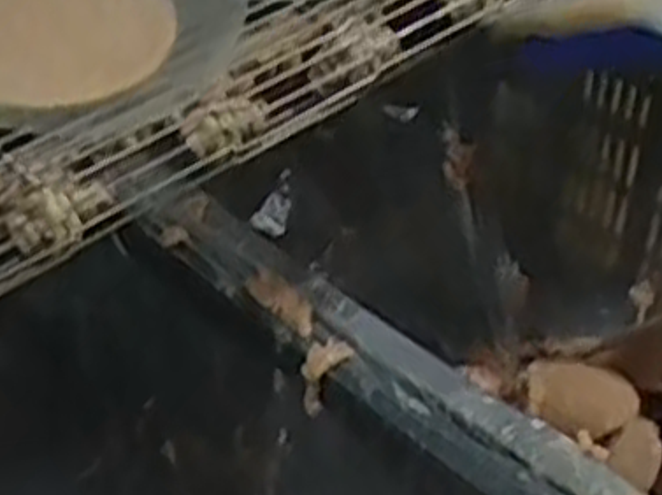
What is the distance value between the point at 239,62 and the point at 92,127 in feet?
0.222

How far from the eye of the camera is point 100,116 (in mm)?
381

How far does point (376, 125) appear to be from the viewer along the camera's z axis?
32.89 inches

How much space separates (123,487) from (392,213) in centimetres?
28.9

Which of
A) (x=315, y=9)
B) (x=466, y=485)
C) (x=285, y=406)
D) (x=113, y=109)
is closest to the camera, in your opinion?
(x=113, y=109)

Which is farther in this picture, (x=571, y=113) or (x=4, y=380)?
(x=571, y=113)

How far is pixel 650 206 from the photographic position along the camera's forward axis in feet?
2.762

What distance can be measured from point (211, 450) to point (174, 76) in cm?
28.2

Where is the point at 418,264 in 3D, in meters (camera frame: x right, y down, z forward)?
(0.063, 0.012, 0.855)

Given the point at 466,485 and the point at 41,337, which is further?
the point at 41,337

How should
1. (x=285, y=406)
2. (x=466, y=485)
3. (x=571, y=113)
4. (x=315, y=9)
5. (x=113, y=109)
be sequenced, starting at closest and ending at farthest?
(x=113, y=109) → (x=315, y=9) → (x=466, y=485) → (x=285, y=406) → (x=571, y=113)

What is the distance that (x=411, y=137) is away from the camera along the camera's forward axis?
845 millimetres

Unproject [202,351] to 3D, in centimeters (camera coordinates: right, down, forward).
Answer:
(-6.6, 5.4, 59.9)

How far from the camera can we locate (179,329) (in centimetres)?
60.7

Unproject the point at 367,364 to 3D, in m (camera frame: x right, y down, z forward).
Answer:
(0.016, 0.052, 0.519)

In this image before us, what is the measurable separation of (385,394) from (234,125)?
167mm

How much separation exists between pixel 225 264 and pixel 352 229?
0.268 m

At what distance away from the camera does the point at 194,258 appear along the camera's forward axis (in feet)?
1.895

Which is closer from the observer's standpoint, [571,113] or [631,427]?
[631,427]

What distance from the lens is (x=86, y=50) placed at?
39.7 cm

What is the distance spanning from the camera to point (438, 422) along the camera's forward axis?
0.499 meters

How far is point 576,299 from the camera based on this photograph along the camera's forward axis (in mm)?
853

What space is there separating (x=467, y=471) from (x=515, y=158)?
1.337 ft
